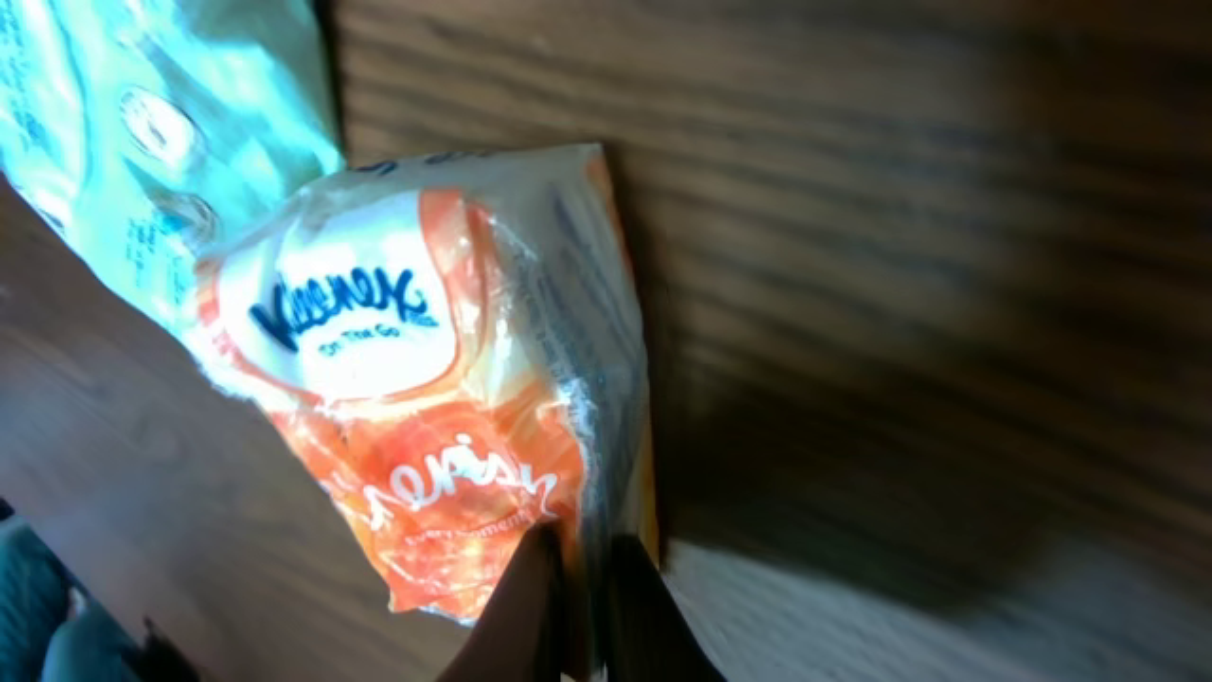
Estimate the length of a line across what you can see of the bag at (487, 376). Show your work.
Actual span ≈ 5.6 cm
Edge pixels: (277, 426), (641, 341)
Span in the image = √((641 − 277)² + (426 − 341)²) = 374 px
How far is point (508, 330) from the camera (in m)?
0.073
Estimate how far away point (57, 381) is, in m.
0.284
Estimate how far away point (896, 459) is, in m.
0.077
